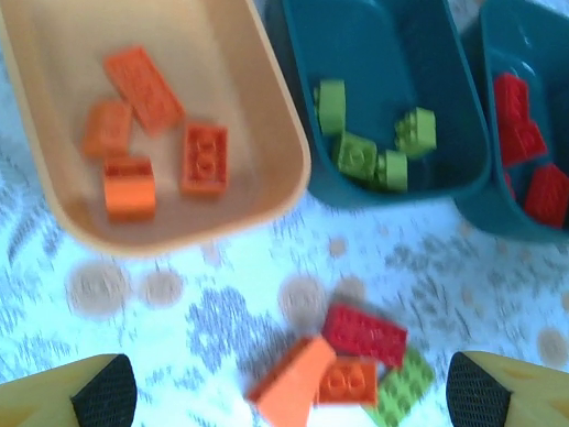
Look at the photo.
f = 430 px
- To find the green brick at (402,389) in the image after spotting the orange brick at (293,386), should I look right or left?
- right
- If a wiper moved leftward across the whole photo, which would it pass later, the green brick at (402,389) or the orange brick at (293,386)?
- the orange brick
